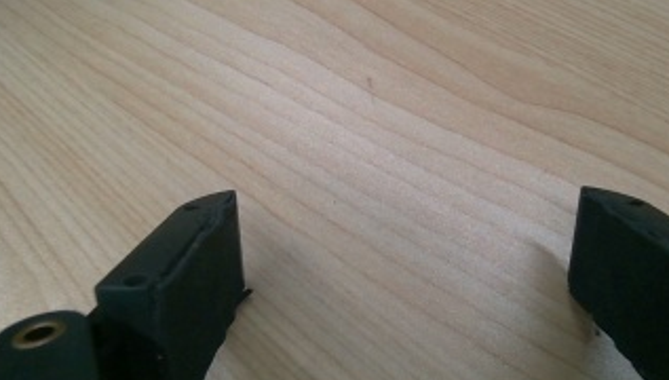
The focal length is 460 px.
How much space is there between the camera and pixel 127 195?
0.122 metres

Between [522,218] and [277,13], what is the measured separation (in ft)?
0.324

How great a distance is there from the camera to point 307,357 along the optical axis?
101mm

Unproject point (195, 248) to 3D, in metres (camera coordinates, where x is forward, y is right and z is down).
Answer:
(0.072, -0.021, 0.009)

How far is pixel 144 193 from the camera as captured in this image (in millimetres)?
122

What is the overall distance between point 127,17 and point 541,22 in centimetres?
13.3

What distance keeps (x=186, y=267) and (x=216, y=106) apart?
0.244ft

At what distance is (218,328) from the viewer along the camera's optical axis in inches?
3.15

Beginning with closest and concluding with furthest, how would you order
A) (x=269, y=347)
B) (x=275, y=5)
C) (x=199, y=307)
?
(x=199, y=307), (x=269, y=347), (x=275, y=5)

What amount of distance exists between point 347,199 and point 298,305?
0.029 m

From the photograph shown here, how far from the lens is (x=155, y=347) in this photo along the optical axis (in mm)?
62

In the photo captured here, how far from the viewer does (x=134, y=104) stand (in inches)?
5.33

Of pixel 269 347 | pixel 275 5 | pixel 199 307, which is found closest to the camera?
pixel 199 307

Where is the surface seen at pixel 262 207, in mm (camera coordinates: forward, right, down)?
(118, -18, 4)

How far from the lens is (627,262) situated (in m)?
0.071

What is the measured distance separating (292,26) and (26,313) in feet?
0.343

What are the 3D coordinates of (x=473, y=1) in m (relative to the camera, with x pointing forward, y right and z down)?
(0.147, 0.046, -0.062)

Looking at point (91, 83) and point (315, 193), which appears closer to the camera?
point (315, 193)

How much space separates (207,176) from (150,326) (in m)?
0.066

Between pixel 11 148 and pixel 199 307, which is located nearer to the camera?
pixel 199 307

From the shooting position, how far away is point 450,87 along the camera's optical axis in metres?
0.131

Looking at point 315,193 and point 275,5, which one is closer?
point 315,193

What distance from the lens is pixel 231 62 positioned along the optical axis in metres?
0.141
